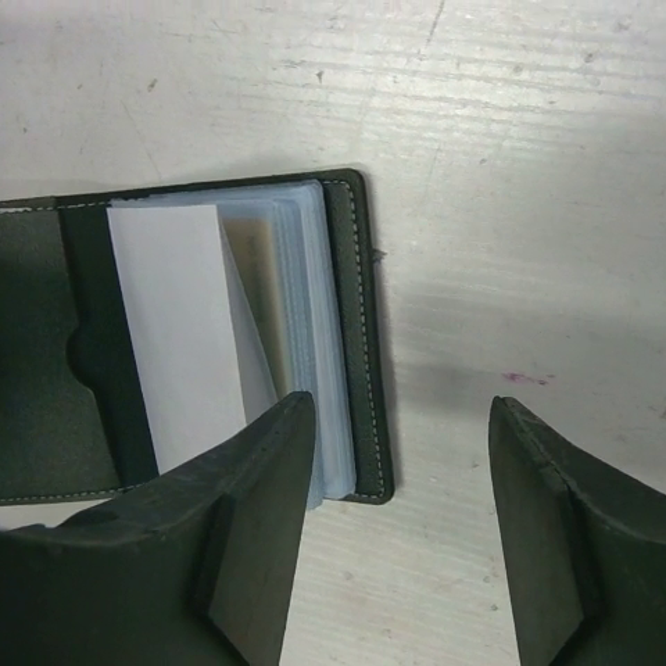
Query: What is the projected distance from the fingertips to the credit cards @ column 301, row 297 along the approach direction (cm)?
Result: about 3.8 cm
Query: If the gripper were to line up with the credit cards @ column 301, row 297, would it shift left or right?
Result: left
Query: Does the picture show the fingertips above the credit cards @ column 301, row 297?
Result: no
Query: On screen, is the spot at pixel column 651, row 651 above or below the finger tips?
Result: below
